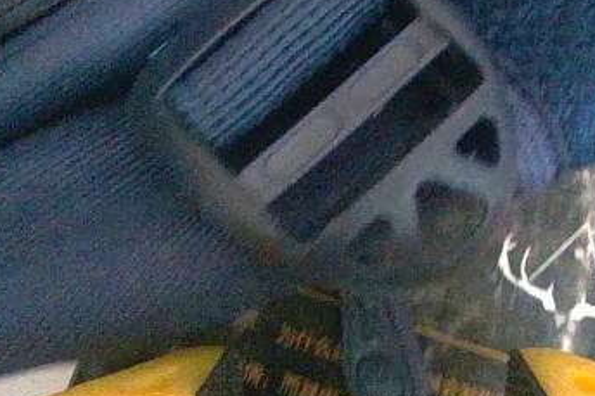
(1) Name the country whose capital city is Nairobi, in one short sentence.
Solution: Nairobi is the capital of Kenya.
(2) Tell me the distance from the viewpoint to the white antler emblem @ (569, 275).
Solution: roughly 126 millimeters
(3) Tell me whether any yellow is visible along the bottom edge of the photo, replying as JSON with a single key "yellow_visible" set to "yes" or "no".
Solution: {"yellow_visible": "yes"}
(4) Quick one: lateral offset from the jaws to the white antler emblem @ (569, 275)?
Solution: right: 37 millimeters
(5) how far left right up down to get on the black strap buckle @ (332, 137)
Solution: left: 5 millimeters, up: 39 millimeters
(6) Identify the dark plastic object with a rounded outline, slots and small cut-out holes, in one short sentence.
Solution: It is a plastic strap buckle.
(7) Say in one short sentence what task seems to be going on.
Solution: The gripper seems to be reaching for or handling a strap with a plastic buckle.
